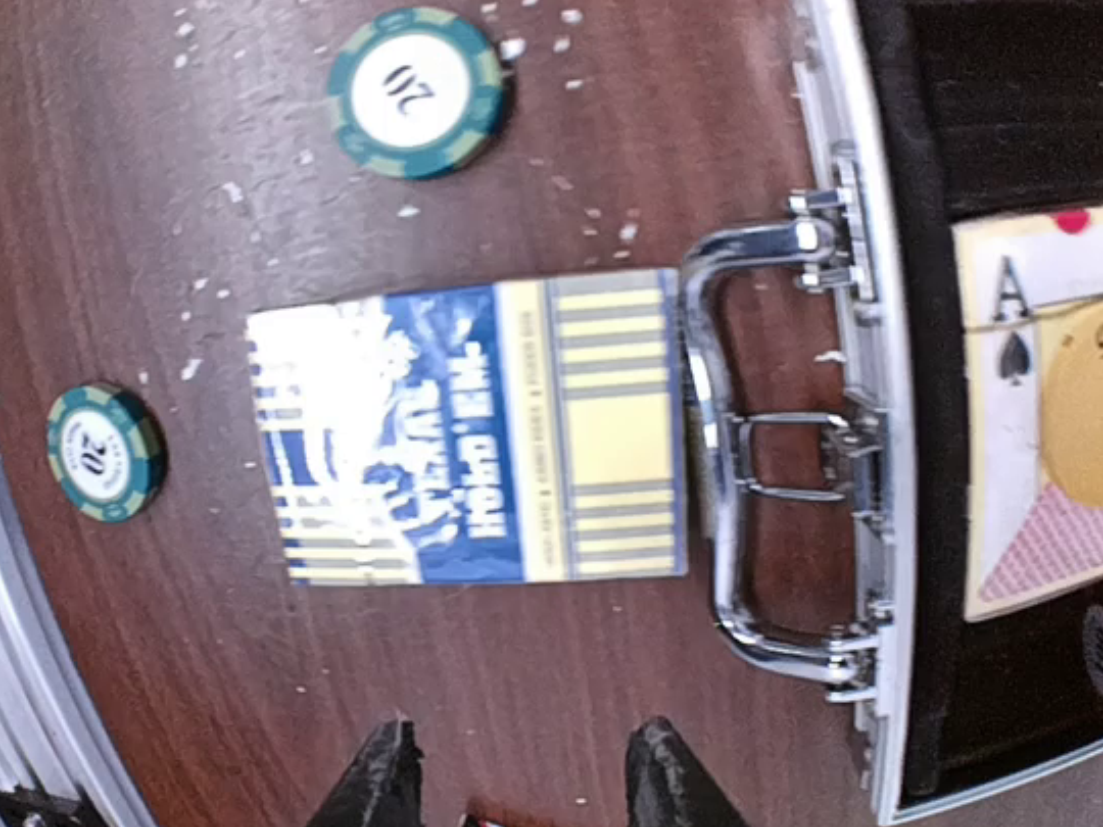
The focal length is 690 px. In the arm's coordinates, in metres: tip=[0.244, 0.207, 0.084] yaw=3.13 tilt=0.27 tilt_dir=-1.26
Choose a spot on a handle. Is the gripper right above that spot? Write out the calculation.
Handle: pixel (836, 658)
Spot straight below the gripper: (546, 591)
Error right in the image ≈ 0.066 m
Error up in the image ≈ -0.017 m
Image right, in the arm's axes = (cos(yaw), sin(yaw)) = (cos(3.13), sin(3.13)) = (-1.000, 0.012)
Image up, in the arm's axes = (-sin(yaw), cos(yaw)) = (-0.012, -1.000)
Move = error right · image right + error up · image up = 0.066 · (-1.000, 0.012) + (-0.017) · (-0.012, -1.000) = (-0.066, 0.018) m
Goal = tip + move = (0.244, 0.207) + (-0.066, 0.018) = (0.178, 0.225) m
Distance to move = √((-0.066)² + 0.018²) = 0.068 m
Lined up (within 0.02 m)? 0.068 ≥ 0.02, so no
